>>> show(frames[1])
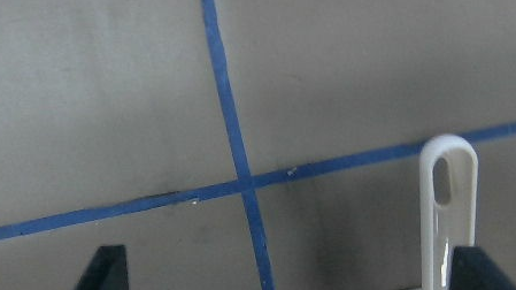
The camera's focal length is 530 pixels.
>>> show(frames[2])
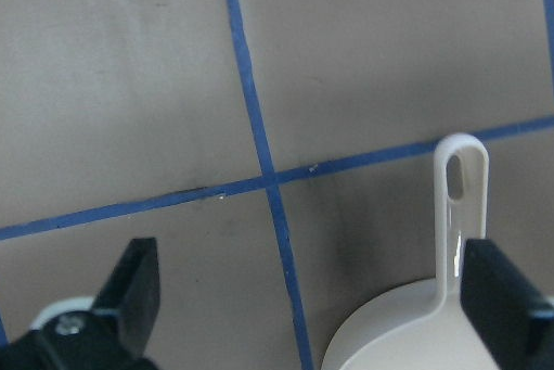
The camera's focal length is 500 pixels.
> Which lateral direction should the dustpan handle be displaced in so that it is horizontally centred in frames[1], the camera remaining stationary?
Left.
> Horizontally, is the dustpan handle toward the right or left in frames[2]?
Right.
